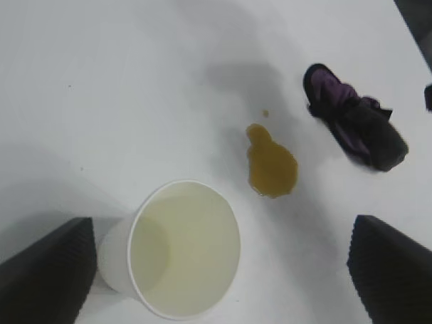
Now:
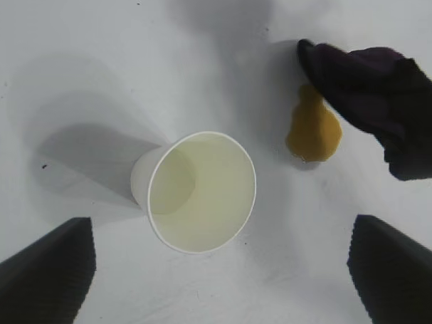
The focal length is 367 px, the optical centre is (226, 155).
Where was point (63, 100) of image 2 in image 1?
[7, 194]
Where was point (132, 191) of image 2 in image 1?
[105, 275]
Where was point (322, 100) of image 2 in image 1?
[270, 135]
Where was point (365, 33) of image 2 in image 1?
[286, 71]
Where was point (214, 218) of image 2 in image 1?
[204, 275]
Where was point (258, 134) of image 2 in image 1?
[221, 182]
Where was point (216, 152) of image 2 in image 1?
[188, 205]
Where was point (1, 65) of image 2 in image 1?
out of view
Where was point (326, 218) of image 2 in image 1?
[310, 250]
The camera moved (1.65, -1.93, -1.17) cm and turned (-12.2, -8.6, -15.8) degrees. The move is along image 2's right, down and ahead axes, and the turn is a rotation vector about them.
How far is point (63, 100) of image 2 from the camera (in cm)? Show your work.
Same point in image 1: (7, 194)
Lens distortion: small
Without the rotation = (7, 194) rotated by (12.2, 8.6, 15.8) degrees = (81, 66)
Parallax in y = 66 − 100 = -34 px
Pixels from centre = 66 − 155 = -89 px
Depth = (focal length × move down − pixels from centre × move ahead) ÷ parallax = (367 × (-1.93) − (-89) × (-1.17)) ÷ (-34) = (-708.31 − 104.13) ÷ (-34) = -812.44 ÷ (-34) = 23.9 cm
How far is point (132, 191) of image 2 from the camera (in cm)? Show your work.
Same point in image 1: (105, 275)
Lens distortion: small
Without the rotation = (105, 275) rotated by (12.2, 8.6, 15.8) degrees = (151, 164)
Parallax in y = 164 − 191 = -27 px
Pixels from centre = 164 − 155 = 9 px
Depth = (focal length × move down − pixels from centre × move ahead) ÷ parallax = (367 × (-1.93) − 9 × (-1.17)) ÷ (-27) = (-708.31 − (-10.53)) ÷ (-27) = -697.78 ÷ (-27) = 25.8 cm
